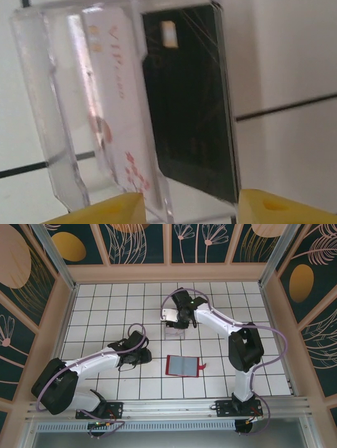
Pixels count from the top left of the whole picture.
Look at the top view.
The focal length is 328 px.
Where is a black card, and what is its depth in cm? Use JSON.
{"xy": [189, 109], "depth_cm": 14.6}
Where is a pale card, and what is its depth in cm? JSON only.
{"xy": [119, 109], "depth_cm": 14.5}
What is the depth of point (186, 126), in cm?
15.0
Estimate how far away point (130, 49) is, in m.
0.128
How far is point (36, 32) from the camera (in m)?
0.164
